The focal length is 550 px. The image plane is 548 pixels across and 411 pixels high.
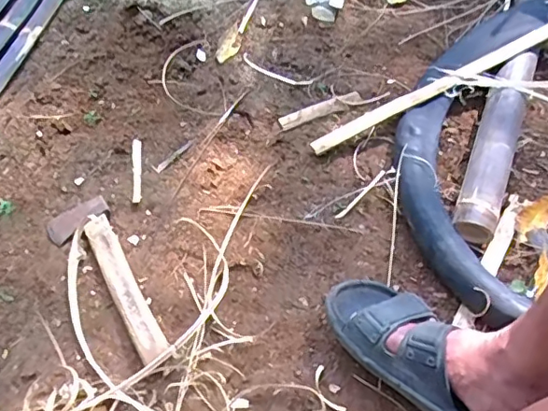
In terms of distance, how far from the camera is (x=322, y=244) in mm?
789

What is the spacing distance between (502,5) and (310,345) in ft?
2.383

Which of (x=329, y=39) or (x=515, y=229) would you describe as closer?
(x=515, y=229)

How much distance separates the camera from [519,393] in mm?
558

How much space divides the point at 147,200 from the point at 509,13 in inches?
27.32

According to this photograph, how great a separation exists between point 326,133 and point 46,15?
0.574m

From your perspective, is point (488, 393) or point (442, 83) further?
point (442, 83)

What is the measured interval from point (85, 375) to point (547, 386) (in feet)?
1.735

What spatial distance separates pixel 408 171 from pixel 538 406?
1.658 feet

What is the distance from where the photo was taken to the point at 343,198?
827mm

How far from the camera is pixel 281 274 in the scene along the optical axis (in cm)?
76.6

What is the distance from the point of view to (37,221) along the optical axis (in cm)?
80.3

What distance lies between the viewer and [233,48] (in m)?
0.980

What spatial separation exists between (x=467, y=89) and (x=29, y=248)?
706 mm

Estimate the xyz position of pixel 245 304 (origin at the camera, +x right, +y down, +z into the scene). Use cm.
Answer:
(-3.9, 13.5, 74.4)

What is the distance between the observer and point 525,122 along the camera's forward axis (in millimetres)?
910

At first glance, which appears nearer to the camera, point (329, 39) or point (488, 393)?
point (488, 393)

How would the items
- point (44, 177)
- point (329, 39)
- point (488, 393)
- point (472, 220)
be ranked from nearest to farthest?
point (488, 393) → point (472, 220) → point (44, 177) → point (329, 39)

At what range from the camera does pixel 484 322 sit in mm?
707

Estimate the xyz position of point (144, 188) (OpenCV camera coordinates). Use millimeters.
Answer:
(-198, -26, 836)

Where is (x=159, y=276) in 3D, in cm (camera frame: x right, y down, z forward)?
(-16.0, 9.9, 76.2)

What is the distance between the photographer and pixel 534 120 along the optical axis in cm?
90.5

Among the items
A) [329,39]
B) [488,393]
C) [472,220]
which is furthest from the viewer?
[329,39]
